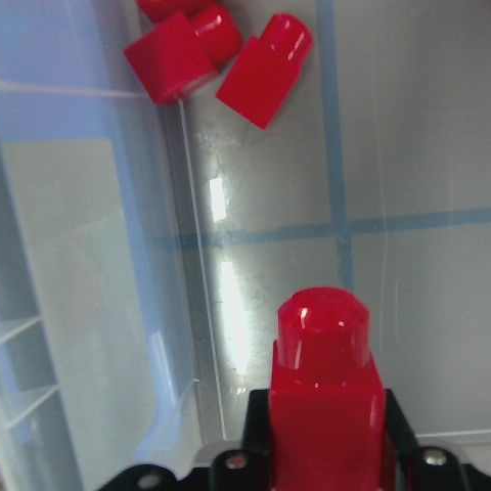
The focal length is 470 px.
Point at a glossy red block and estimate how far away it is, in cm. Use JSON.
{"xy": [327, 396], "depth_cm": 12.3}
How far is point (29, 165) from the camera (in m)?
0.166
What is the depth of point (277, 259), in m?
0.311
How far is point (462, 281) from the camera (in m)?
0.313
